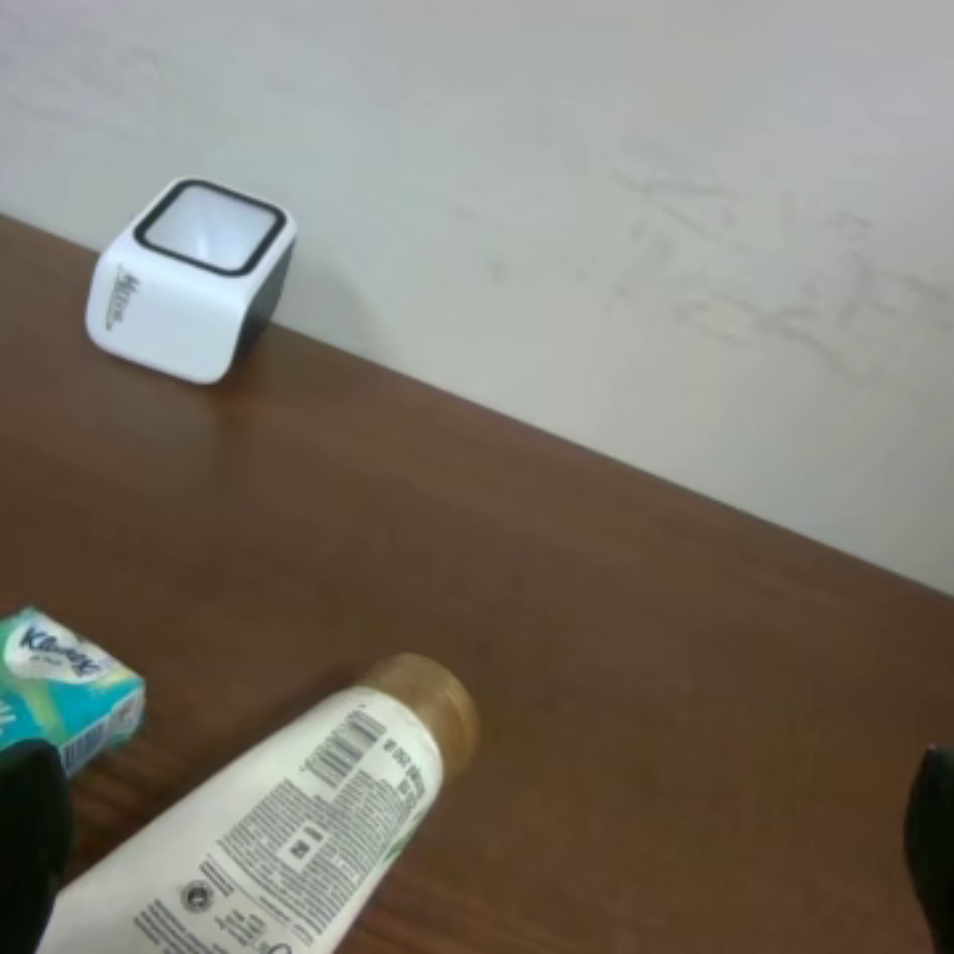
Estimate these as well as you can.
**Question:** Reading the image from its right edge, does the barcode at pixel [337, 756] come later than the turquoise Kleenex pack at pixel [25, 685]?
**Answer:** No.

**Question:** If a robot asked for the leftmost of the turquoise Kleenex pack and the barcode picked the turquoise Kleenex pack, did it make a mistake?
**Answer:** No.

